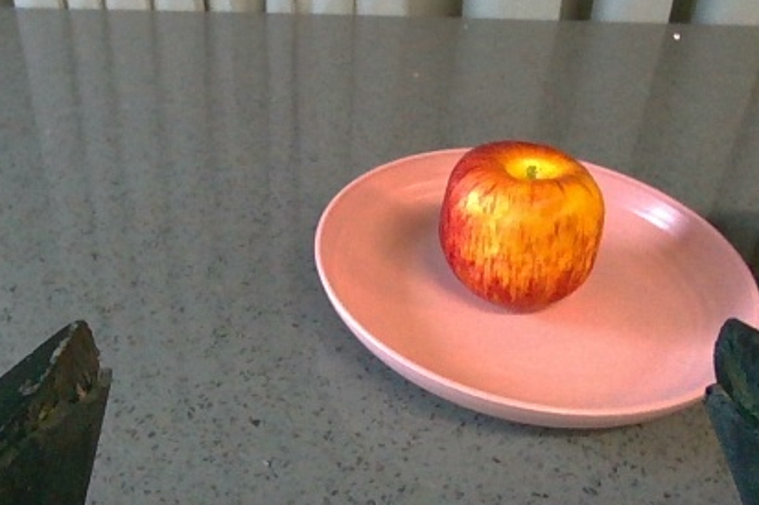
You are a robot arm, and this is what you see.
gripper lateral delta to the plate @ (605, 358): 11 centimetres to the right
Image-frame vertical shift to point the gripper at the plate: Down
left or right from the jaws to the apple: Right
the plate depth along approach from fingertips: 15 centimetres
